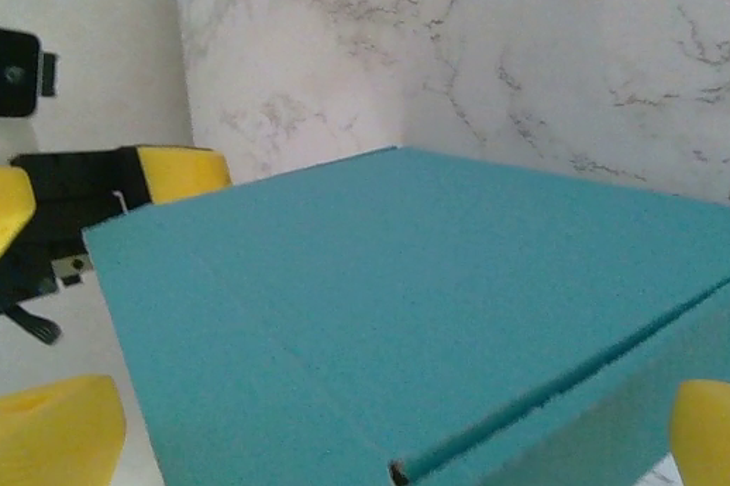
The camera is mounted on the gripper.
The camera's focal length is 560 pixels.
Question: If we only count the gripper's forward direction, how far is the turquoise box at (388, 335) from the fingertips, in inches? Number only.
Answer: 0.6

